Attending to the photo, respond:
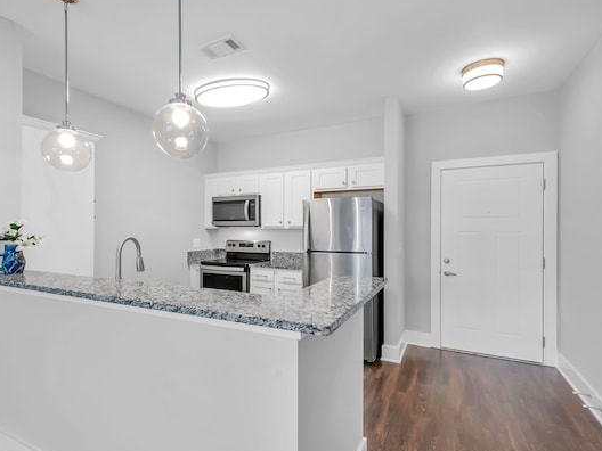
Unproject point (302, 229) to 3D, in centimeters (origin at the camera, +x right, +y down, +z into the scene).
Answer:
(1, 5, 406)

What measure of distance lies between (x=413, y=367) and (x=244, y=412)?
2631mm

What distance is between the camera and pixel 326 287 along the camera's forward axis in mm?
1592

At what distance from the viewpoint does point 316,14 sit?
2.12 m

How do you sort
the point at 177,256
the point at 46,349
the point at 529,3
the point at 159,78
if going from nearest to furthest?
1. the point at 46,349
2. the point at 529,3
3. the point at 159,78
4. the point at 177,256

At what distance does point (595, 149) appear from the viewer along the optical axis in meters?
2.63

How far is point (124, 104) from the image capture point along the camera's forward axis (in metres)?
3.48

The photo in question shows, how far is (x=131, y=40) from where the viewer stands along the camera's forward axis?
2.32 metres

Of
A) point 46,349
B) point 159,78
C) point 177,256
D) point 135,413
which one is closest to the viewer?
point 135,413

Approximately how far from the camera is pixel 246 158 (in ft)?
16.2

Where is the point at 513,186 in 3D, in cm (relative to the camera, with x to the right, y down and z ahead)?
(215, -40, 361)

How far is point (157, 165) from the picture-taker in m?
3.97

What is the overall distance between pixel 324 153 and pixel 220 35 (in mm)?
2357

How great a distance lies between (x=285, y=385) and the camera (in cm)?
112

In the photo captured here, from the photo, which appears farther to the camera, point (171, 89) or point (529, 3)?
point (171, 89)

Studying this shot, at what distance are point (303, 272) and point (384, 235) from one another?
3.10ft

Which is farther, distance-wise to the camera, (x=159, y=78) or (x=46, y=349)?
(x=159, y=78)

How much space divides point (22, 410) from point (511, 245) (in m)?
4.21

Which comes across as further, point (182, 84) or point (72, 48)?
point (182, 84)

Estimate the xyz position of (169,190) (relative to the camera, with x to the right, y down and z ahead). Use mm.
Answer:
(-1656, -435, 4156)

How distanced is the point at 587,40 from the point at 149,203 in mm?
4149

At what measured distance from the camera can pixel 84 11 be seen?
79.2 inches

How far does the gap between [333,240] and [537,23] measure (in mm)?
2272
